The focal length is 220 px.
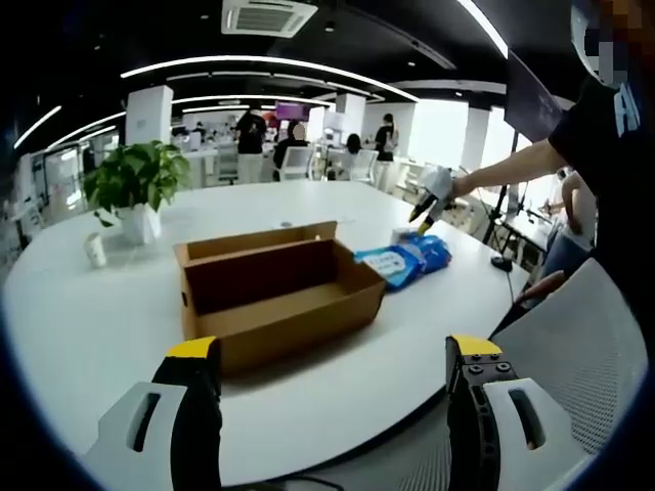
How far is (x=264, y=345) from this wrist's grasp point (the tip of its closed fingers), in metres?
0.156

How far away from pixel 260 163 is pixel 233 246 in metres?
2.675

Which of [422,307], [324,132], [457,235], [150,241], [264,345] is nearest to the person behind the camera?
[264,345]

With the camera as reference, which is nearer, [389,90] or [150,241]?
[150,241]

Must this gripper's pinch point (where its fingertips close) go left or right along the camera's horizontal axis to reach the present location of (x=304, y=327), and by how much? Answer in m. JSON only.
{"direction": "left", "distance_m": 0.036}

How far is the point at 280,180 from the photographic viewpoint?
2.731 metres

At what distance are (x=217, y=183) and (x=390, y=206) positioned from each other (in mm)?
2856

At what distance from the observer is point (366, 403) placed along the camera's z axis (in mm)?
224

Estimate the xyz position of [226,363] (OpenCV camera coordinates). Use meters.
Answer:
(-0.134, 0.149, 0.214)

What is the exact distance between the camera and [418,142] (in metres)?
5.145

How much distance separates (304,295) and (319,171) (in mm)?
4362

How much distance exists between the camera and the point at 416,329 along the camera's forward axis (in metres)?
0.348

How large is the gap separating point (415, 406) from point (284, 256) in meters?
0.324

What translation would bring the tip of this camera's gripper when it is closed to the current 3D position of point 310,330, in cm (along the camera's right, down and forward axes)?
(-3.0, 6.5, 14.6)

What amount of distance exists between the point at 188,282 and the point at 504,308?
67.6 cm

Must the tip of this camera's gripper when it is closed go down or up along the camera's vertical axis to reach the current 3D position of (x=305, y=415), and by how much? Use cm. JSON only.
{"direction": "down", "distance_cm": 16.0}

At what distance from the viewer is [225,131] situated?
5.109m

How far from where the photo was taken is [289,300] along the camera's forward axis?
1.255 ft

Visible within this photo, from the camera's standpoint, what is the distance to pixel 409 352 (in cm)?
30.4

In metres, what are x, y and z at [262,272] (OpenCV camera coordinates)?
(-0.127, 0.051, 0.364)

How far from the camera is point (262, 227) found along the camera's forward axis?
2.097 ft

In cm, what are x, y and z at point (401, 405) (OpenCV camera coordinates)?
(8.9, 21.6, 22.0)

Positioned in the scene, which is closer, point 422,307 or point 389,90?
point 422,307

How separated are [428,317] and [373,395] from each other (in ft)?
0.663

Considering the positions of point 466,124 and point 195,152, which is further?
point 466,124

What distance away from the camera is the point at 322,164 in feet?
14.463

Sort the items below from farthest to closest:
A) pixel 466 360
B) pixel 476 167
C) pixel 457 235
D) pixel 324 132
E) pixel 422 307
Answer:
pixel 476 167 > pixel 324 132 > pixel 457 235 > pixel 422 307 > pixel 466 360
